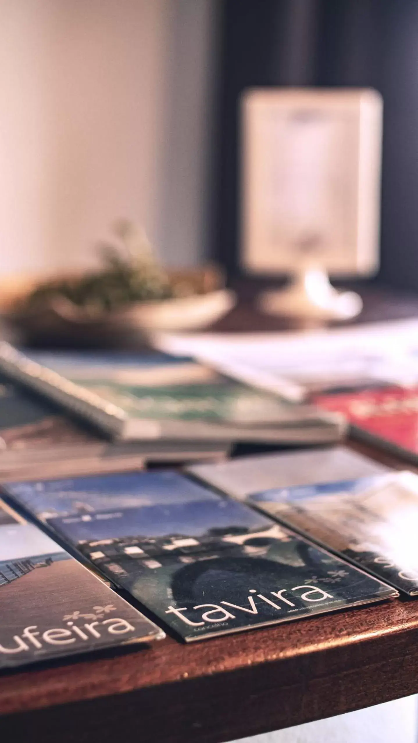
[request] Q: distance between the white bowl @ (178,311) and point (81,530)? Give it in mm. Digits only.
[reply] 408
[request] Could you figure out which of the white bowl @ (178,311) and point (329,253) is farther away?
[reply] point (329,253)
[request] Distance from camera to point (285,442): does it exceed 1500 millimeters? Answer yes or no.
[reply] No
